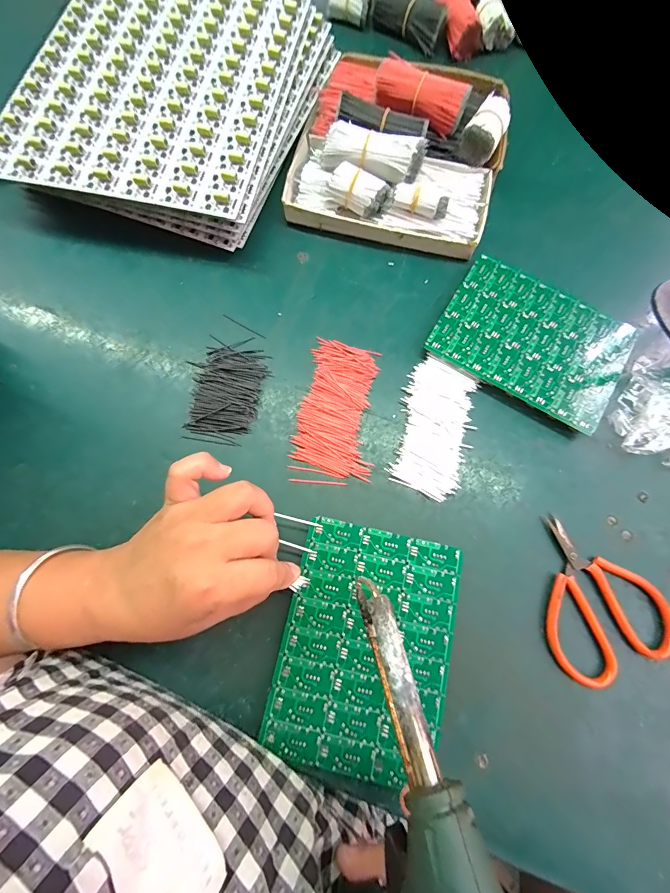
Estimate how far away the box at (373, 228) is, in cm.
34.9
